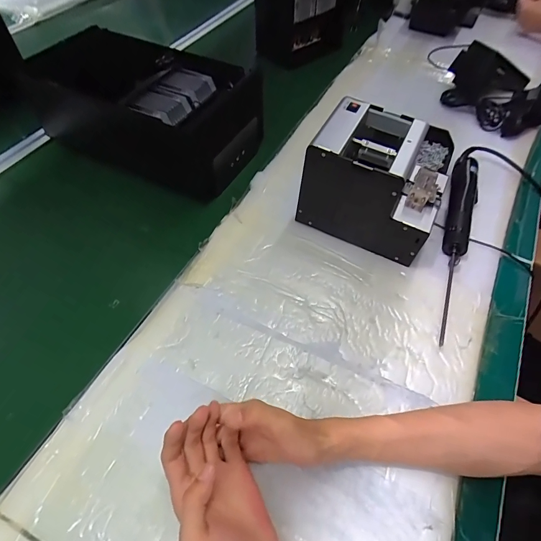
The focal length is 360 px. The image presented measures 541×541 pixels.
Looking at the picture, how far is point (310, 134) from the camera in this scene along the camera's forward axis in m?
0.601

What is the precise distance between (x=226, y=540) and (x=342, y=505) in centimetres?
13.3

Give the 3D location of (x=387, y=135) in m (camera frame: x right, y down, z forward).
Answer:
(0.163, -0.189, 0.508)

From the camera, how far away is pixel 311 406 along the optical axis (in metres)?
0.402

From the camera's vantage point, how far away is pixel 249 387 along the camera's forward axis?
41.1cm

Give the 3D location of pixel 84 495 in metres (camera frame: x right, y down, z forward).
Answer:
(-0.176, 0.213, 0.344)

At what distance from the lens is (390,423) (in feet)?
1.131

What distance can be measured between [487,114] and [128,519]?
2.770ft

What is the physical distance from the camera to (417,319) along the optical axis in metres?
0.468

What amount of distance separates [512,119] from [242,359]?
0.667 m

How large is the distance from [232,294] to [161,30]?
1.410m

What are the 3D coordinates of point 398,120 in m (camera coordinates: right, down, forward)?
(0.171, -0.200, 0.485)

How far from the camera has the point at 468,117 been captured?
2.356 ft

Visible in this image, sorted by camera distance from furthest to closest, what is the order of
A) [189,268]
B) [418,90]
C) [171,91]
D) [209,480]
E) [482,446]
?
[418,90]
[171,91]
[189,268]
[482,446]
[209,480]

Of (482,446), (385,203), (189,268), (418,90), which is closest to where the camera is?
(482,446)

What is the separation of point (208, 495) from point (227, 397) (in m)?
0.132

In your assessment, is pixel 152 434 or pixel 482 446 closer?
pixel 482 446

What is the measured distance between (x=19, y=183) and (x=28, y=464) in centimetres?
46.0

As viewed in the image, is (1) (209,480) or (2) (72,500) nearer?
(1) (209,480)

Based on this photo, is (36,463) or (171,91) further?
(171,91)

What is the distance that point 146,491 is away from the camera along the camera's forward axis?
1.141 ft

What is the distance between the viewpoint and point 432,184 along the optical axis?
0.476 metres

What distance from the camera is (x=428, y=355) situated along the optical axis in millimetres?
442
